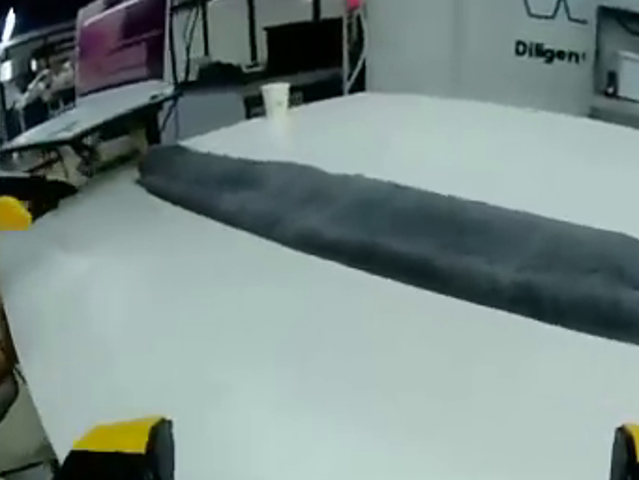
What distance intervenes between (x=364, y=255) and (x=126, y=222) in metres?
0.330

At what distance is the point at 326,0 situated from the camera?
3393 millimetres

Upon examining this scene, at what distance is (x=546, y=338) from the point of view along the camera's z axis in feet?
0.726

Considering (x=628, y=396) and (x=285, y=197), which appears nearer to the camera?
(x=628, y=396)

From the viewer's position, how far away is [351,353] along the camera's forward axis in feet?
0.781

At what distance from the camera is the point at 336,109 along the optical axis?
1.043m

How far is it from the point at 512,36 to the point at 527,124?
198.0 centimetres

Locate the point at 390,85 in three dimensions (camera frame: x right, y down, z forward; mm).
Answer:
(512, -1175, 2806)

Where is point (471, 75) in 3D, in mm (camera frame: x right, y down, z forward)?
(1049, -1186, 2507)

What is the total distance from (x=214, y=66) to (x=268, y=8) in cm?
157.4

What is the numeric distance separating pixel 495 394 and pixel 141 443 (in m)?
0.180

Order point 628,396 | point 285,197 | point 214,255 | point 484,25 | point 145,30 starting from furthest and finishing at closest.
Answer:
point 484,25
point 145,30
point 285,197
point 214,255
point 628,396

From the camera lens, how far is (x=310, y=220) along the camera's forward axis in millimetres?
375

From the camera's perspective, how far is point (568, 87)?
2.101 meters

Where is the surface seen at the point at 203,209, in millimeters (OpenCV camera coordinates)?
(-139, -37, 459)

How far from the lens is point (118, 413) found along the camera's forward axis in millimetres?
205

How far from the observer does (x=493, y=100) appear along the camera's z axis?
2.486 m

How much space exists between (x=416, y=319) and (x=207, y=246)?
0.741 ft

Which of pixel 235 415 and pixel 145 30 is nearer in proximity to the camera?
pixel 235 415

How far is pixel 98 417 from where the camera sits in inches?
7.95

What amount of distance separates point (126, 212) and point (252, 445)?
1.377 feet

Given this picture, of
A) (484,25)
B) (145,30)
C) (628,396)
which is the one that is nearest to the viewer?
(628,396)

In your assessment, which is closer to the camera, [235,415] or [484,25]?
[235,415]
